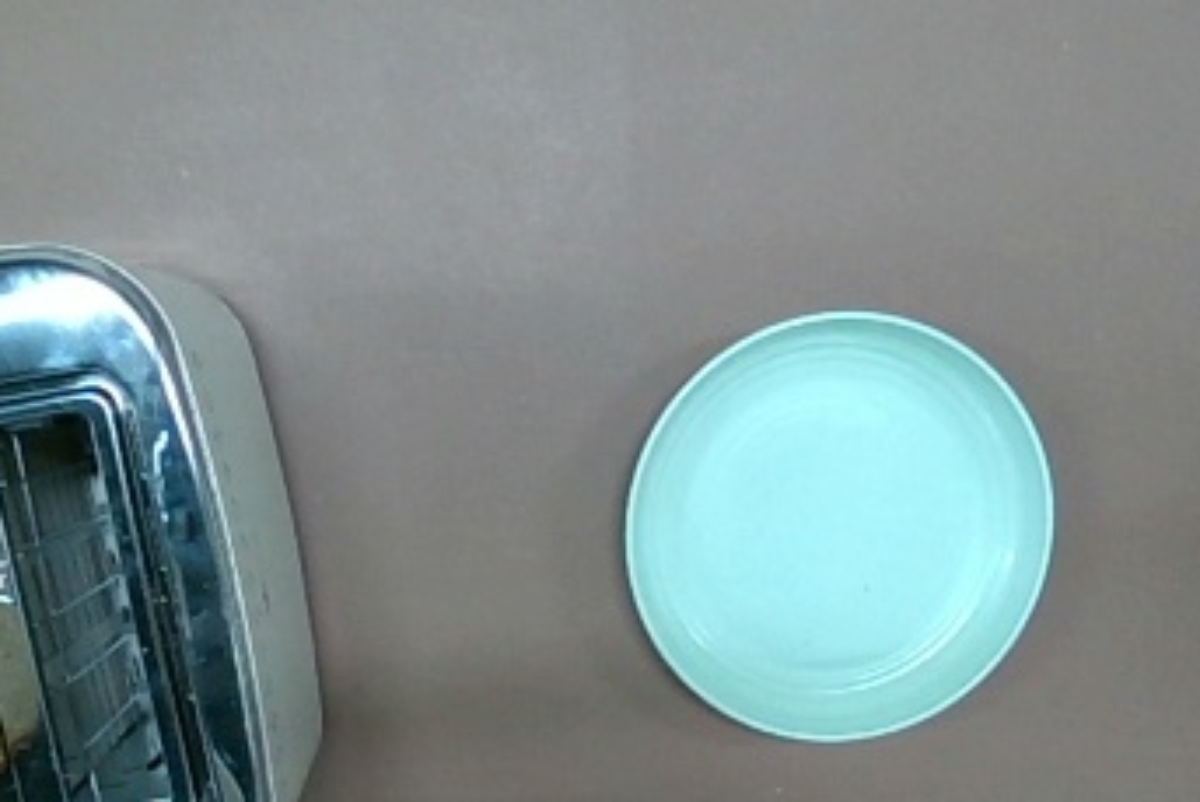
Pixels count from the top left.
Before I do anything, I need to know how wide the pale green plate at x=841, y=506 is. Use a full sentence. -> The breadth of the pale green plate at x=841, y=506 is about 197 millimeters.
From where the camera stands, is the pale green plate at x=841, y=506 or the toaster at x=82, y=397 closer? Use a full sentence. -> Of the pale green plate at x=841, y=506 and the toaster at x=82, y=397, nearest the camera position is the toaster.
